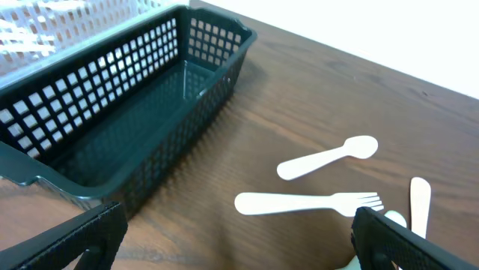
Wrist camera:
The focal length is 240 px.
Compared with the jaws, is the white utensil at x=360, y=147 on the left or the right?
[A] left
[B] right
[B]

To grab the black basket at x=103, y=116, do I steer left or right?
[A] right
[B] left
[B]

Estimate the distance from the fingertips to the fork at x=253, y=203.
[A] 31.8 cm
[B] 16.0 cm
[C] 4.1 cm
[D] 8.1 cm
[B]

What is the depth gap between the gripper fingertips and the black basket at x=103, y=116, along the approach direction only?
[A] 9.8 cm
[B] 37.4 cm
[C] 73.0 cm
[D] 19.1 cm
[D]

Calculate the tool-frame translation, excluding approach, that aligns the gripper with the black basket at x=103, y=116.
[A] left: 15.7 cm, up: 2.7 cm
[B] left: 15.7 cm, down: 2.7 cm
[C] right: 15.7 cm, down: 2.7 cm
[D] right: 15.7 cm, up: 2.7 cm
[B]

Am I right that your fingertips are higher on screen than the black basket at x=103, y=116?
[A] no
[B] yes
[A]

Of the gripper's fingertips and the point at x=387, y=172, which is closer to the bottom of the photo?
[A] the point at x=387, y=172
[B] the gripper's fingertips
[B]

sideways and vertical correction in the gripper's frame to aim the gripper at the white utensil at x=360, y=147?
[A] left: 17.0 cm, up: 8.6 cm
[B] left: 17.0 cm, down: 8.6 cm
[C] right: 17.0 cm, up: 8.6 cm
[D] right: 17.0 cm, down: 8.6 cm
[D]

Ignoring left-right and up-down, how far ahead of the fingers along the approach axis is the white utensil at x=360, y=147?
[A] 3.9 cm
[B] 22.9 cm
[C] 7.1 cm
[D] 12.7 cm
[B]

